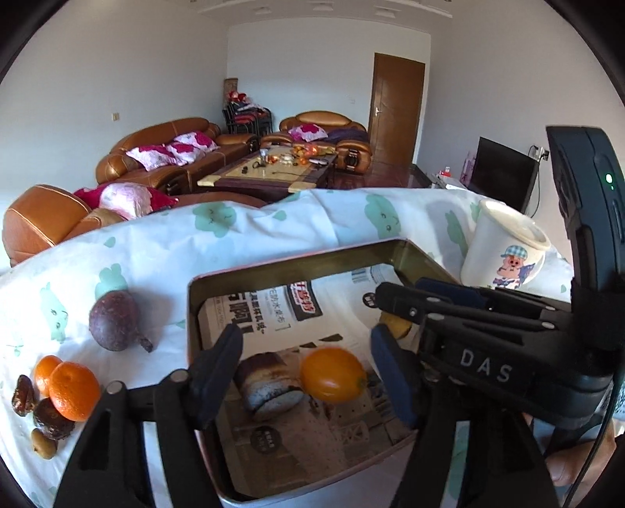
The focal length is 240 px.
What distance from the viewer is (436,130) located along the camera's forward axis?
9.297 feet

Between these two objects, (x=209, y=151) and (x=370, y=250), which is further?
(x=209, y=151)

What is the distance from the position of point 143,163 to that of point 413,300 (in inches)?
94.22

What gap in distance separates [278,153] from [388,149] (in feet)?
9.012

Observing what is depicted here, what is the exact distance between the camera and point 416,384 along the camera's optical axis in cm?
6.4

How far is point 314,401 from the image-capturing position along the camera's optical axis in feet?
0.455

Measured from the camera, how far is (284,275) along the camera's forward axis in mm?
197

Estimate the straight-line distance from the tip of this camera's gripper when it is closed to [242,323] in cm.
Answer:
7.2

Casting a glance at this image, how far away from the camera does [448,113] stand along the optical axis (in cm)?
238.8

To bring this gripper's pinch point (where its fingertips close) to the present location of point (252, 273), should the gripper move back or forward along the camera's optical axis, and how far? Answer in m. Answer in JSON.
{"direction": "forward", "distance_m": 0.050}

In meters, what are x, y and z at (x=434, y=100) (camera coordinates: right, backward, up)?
(2.075, -2.700, 2.675)

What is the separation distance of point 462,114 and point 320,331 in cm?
332.8

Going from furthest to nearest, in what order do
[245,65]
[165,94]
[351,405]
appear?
1. [245,65]
2. [165,94]
3. [351,405]

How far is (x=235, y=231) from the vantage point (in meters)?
0.198

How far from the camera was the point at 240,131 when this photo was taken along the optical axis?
331.9cm

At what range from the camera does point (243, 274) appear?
0.177 meters

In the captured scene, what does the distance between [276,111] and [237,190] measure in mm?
3140

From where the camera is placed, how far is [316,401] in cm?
13.9

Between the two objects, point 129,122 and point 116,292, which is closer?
point 116,292

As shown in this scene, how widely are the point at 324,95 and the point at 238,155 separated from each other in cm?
200.0

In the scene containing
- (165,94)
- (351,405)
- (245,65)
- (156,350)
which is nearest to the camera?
(351,405)

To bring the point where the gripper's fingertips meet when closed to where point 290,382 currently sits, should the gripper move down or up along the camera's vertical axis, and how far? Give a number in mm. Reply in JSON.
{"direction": "down", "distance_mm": 29}

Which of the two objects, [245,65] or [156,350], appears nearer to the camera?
[156,350]

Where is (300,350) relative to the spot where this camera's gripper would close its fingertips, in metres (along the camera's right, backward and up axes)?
(-0.003, -0.039, -0.027)

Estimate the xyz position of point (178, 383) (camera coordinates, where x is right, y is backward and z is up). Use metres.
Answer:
(-0.044, -0.067, -0.040)

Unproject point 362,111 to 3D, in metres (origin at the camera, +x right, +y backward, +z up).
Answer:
(0.976, -3.380, 2.669)

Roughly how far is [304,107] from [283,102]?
0.386 m
